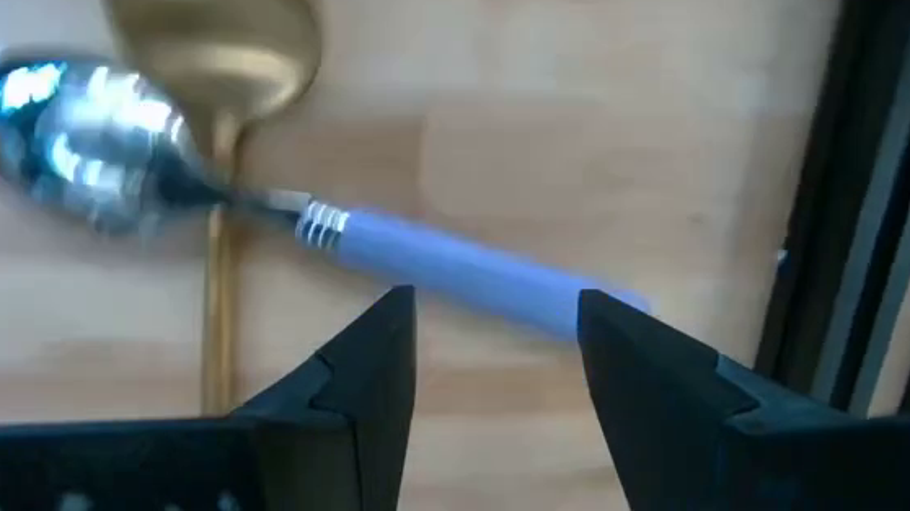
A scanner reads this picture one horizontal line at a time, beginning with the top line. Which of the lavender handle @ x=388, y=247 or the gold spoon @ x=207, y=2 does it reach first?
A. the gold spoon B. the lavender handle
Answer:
A.
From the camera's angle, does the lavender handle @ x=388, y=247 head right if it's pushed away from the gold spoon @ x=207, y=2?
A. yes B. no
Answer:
A.
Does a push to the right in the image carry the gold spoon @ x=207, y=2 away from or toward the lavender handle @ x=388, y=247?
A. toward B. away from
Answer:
A.
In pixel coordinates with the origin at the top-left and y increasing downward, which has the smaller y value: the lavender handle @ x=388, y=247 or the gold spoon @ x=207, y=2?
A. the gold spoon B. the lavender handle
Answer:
A.
